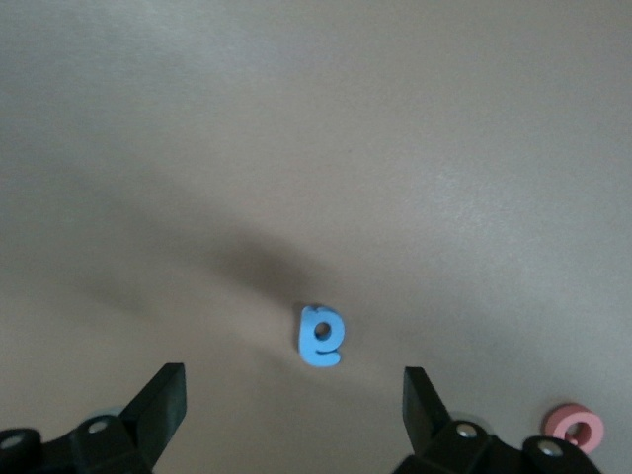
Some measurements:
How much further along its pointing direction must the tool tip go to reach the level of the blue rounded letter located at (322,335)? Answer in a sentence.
The fingertips would come level with the blue rounded letter located at (322,335) after a forward move of 5.2cm.

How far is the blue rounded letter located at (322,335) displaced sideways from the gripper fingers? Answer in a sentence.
The off-center distance of the blue rounded letter located at (322,335) from the gripper centerline is 1.2cm to the right.

